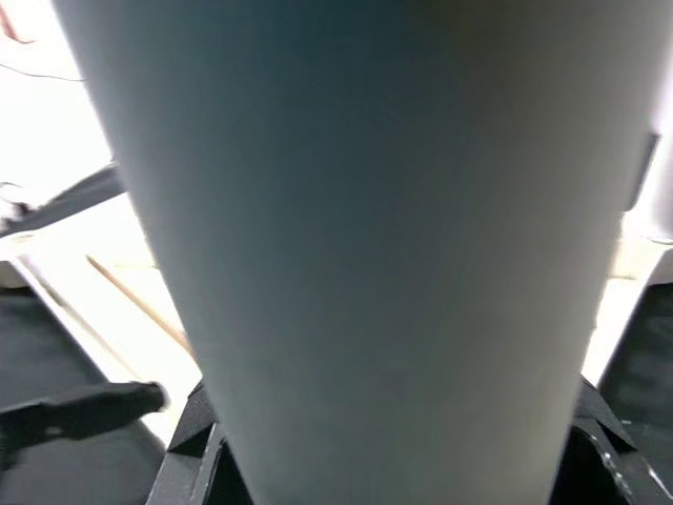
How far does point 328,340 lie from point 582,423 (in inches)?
1.74

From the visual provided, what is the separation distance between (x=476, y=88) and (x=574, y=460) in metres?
0.06

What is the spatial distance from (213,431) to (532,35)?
0.211 ft

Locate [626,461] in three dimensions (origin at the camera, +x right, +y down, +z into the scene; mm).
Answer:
(42, 31, 60)

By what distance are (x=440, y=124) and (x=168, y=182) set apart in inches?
1.18

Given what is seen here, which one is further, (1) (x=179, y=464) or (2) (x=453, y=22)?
(1) (x=179, y=464)

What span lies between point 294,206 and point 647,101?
0.04 m

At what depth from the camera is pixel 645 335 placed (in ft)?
0.79

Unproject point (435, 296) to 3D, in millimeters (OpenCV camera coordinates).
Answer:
(11, 6, 47)

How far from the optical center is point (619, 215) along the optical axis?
0.05 meters

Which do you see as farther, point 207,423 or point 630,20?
point 207,423

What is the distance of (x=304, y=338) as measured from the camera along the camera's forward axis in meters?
0.05

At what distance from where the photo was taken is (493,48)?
1.46 inches

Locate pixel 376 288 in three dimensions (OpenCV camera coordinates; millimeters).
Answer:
(5, 5, 47)

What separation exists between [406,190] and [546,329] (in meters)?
0.03

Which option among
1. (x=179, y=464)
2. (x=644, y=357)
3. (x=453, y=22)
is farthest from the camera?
(x=644, y=357)

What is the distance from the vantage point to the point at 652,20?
39mm

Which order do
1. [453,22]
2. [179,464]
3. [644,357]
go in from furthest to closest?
[644,357] > [179,464] > [453,22]

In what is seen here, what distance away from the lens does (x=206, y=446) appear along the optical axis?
0.206 ft

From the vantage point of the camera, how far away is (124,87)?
44 mm

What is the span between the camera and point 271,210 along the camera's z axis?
0.147ft

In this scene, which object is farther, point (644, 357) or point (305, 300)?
point (644, 357)

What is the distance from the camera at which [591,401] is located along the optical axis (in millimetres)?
68
